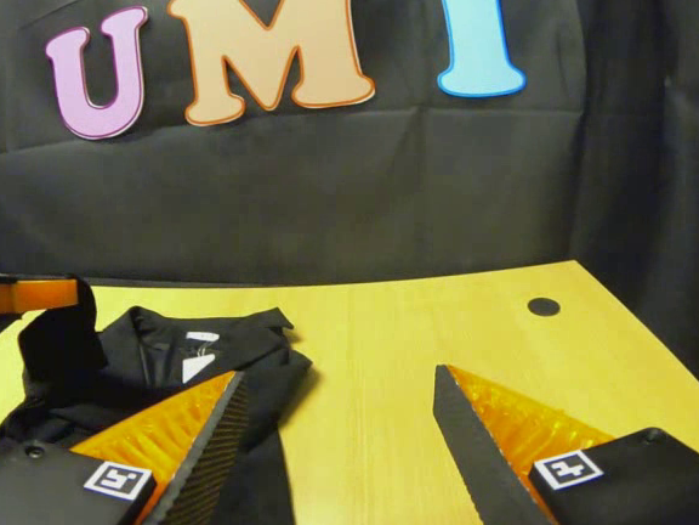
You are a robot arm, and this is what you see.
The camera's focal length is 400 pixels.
Which is nearest the camera out of the surface at (109, 201) and the surface at (336, 339)? -> the surface at (336, 339)
Which is nearest the camera out of the surface at (527, 382) and the surface at (231, 100)? -> the surface at (527, 382)
Which is nearest the camera out of the surface at (612, 63) and the surface at (125, 440)? -> the surface at (125, 440)
Please give distance of the surface at (336, 339) from the surface at (125, 440). -> 44.1 cm
What is the true 3D distance from the surface at (109, 201) to the surface at (231, 100)? -> 37.2 cm
From the viewpoint of this shot, is the surface at (79, 20) under 100 cm away? -> yes
Estimate the real-world distance between the surface at (527, 382) and the surface at (79, 20). -> 107.8 cm
